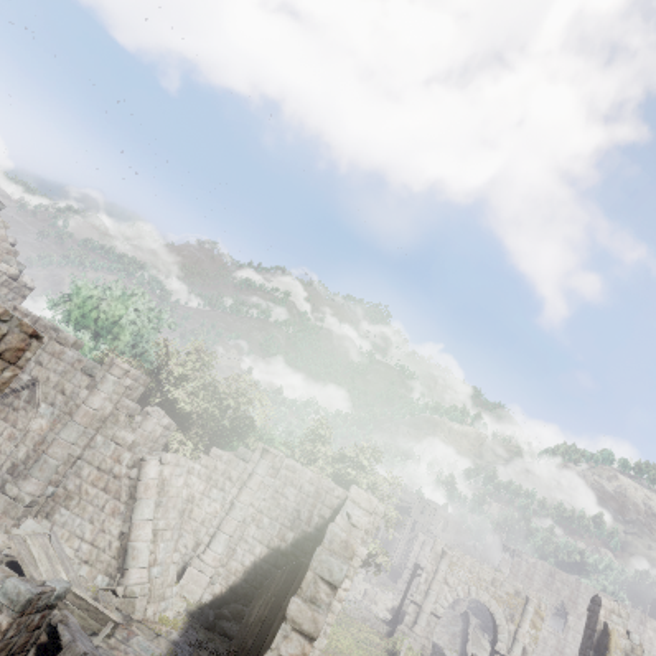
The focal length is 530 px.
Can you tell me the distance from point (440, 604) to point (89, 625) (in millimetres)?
25333

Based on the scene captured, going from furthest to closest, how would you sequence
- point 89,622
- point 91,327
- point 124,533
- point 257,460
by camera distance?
point 91,327
point 257,460
point 124,533
point 89,622

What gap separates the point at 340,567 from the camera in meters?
11.4

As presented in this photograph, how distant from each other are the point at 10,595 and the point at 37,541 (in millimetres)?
7525

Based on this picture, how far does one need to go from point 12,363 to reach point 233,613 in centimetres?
1732

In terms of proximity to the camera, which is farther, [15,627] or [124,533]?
[124,533]

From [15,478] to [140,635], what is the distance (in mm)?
7090

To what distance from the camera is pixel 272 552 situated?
2317 centimetres

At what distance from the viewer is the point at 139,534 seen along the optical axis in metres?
18.5

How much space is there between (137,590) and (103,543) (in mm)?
2220

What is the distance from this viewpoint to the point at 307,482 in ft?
78.4

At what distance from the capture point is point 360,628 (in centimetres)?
3252

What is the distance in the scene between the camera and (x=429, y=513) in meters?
76.3

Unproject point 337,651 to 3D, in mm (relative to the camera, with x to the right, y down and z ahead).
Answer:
(670, 13667, 24916)

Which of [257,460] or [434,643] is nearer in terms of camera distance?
[257,460]

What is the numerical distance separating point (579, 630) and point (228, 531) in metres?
54.2

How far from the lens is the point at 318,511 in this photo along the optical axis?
2348 centimetres

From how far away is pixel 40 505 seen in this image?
1929 centimetres

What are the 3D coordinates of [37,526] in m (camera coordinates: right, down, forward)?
(-9.05, 6.08, 18.97)

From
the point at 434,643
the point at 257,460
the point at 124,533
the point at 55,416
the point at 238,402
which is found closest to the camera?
the point at 124,533

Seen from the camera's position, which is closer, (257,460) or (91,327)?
(257,460)

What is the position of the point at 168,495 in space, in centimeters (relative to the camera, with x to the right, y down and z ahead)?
(-511, 538, 1927)

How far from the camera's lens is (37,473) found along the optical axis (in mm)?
19247
